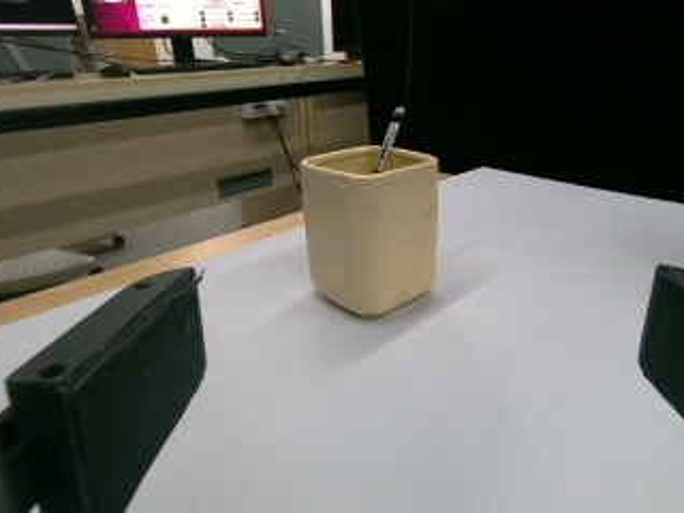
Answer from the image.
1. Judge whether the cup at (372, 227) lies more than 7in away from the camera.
yes
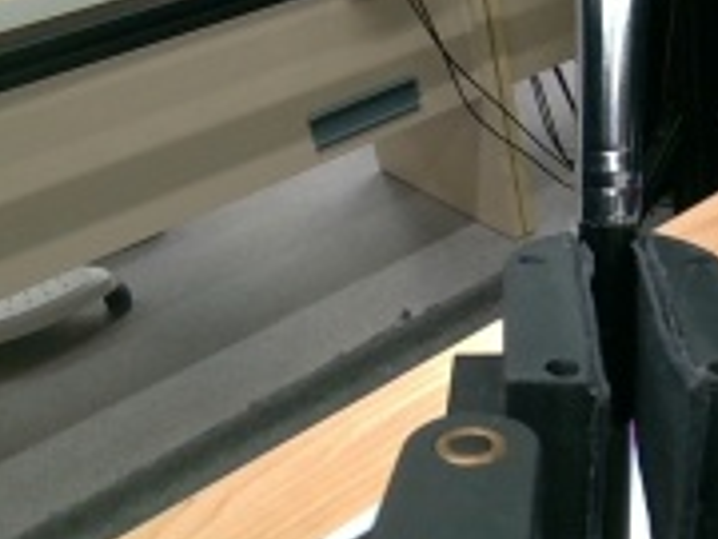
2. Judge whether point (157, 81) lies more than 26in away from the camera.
yes
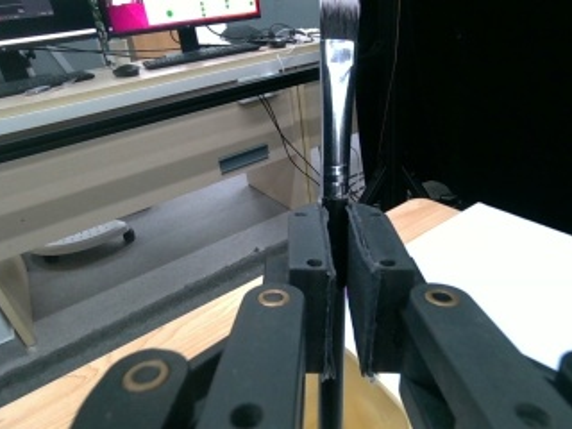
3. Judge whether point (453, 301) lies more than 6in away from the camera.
no
